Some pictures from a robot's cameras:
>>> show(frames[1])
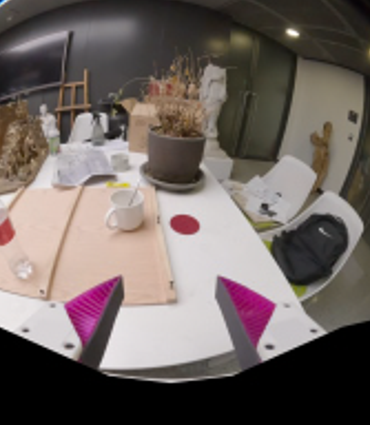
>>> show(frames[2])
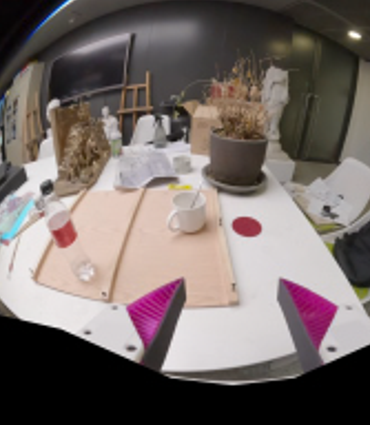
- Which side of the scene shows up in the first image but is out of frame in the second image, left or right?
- Right.
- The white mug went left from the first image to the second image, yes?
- No.
